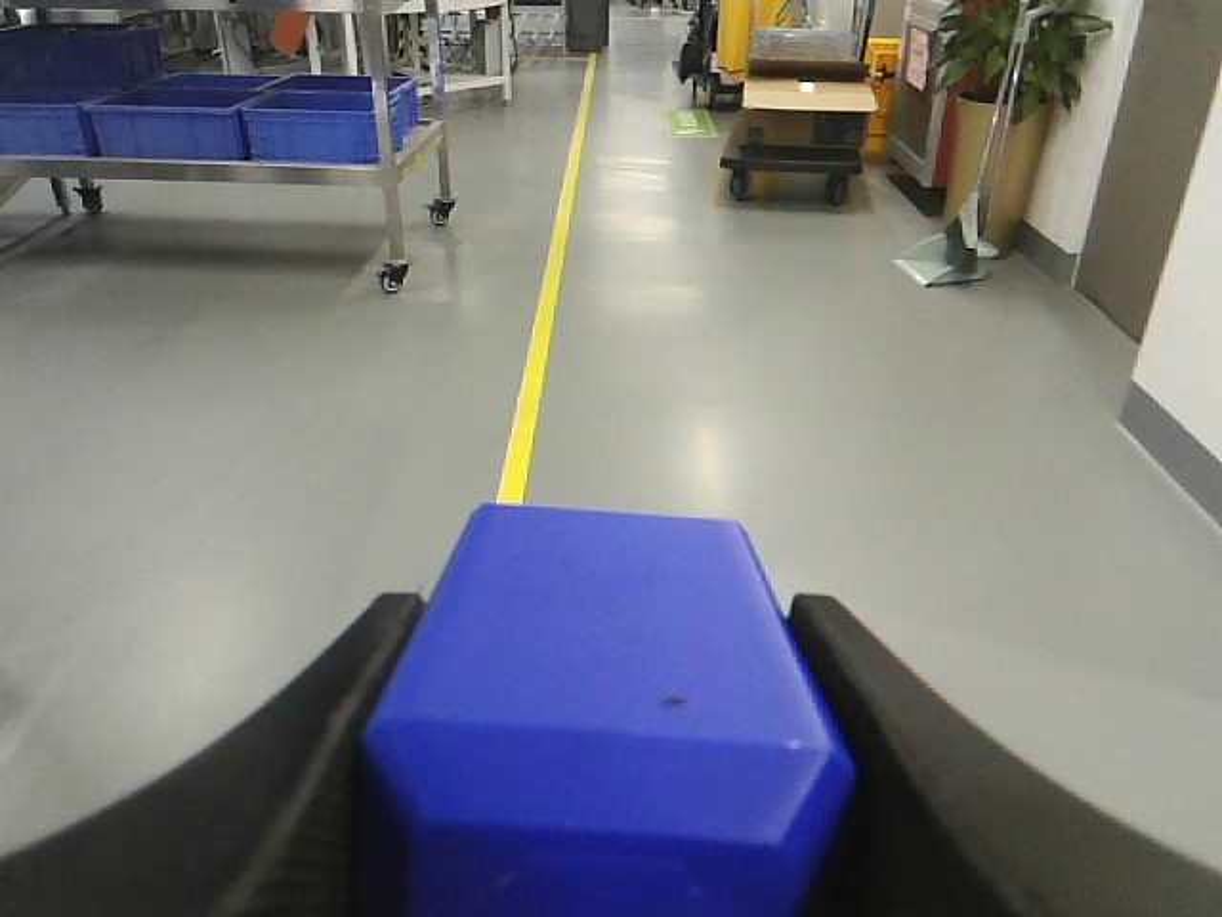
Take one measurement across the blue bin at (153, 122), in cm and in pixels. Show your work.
True size ≈ 45.9 cm
Edges: (92, 120), (242, 125)
Size in pixels = √((242 - 92)² + (125 - 120)²) = 150 px
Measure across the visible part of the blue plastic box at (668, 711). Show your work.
True size ≈ 4.5 cm
Edges: (375, 711), (827, 711)
Size in pixels = 827 - 375 = 452 px
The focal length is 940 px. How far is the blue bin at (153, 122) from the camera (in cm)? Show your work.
Depth = focal length × true size / size in pixels = 940 × 45.9 / 150 = 287.6 cm
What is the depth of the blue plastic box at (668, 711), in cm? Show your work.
Depth = focal length × true size / size in pixels = 940 × 4.5 / 452 = 9.4 cm
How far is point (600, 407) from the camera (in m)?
2.357
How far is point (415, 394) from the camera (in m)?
2.402
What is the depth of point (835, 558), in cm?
182.7
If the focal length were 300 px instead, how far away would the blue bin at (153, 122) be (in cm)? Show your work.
Depth = focal length × true size / size in pixels = 300 × 45.9 / 150 = 91.8 cm
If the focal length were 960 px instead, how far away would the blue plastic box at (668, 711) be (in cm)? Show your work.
Depth = focal length × true size / size in pixels = 960 × 4.5 / 452 = 9.6 cm
